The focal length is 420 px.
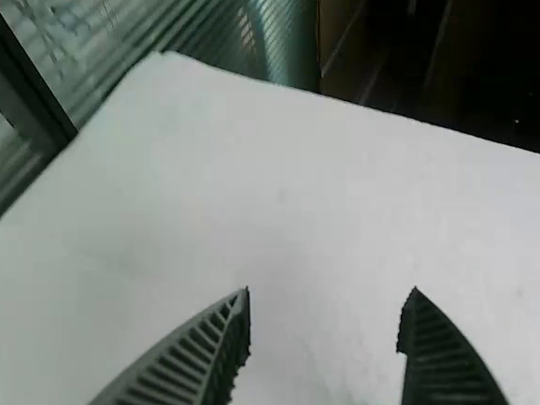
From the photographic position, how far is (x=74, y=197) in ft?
1.636

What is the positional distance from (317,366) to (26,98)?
464 millimetres

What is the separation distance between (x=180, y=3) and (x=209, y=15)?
9.3cm

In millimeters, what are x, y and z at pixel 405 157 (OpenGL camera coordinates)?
(156, 52, -489)

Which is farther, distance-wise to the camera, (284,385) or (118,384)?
(284,385)

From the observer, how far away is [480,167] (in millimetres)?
473

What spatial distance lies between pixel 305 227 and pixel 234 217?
0.080 meters

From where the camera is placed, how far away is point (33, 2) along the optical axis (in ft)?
1.616

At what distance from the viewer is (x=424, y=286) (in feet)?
1.314

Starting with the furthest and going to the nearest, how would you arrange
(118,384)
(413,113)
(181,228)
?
(413,113) > (181,228) > (118,384)

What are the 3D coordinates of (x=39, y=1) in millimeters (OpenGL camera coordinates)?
(-269, 234, -499)

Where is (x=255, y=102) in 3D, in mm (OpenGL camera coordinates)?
(-19, 132, -559)

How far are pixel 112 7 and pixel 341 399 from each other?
57.4 centimetres

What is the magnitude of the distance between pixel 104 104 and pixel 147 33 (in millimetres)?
161

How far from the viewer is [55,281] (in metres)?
0.440

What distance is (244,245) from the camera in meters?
0.441

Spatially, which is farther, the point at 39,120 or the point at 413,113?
the point at 413,113

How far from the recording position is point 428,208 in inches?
17.66

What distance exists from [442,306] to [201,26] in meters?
0.648

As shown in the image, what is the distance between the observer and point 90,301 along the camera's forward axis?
423 millimetres

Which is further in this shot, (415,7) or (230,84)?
(415,7)

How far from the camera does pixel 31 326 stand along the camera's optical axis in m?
0.414

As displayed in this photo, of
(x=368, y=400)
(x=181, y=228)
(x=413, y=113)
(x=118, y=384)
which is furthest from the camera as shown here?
(x=413, y=113)
